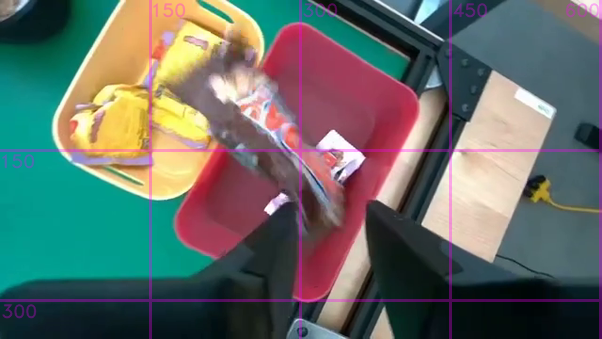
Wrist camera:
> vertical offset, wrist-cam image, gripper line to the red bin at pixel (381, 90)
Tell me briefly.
Approximately 1.1 inches up.
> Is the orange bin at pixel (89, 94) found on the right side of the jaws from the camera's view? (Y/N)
N.
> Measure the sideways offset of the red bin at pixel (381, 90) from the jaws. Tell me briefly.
Around 2.3 inches right.
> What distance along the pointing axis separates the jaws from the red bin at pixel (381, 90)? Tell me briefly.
Approximately 6.8 inches.
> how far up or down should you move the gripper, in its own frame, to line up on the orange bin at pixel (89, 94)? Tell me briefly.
Roughly 1.1 inches up.
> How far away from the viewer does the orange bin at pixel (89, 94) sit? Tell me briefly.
Roughly 8.8 inches from the viewpoint.
